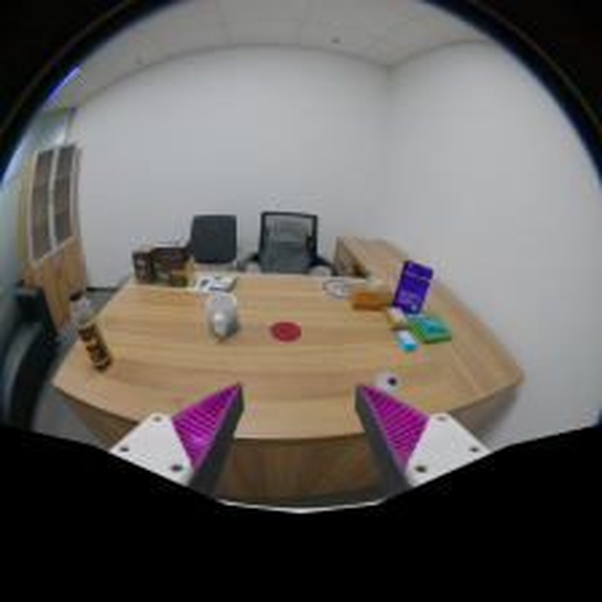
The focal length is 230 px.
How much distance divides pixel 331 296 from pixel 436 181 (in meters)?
1.077

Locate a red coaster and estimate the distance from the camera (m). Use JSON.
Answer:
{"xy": [288, 331], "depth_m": 0.693}

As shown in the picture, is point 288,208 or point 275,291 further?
point 288,208

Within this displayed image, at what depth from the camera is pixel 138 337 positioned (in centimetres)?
56.9

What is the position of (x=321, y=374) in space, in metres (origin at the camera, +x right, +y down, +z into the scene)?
(0.046, 0.185, 0.557)

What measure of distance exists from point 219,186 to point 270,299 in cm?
148.7

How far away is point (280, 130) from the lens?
5.244 feet

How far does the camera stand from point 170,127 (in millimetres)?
1387

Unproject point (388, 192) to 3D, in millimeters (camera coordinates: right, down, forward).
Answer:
(759, -951, 1824)

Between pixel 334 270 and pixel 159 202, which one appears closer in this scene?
pixel 334 270

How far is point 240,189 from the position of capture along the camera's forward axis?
182.9cm

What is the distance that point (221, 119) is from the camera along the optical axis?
4.788 feet

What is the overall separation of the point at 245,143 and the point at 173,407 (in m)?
1.979

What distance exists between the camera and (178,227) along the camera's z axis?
1.898 m

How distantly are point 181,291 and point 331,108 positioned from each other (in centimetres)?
192.3

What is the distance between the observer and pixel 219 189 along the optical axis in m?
1.796

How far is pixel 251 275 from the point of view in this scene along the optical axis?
3.285ft

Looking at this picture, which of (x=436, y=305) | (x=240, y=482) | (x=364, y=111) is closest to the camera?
(x=240, y=482)
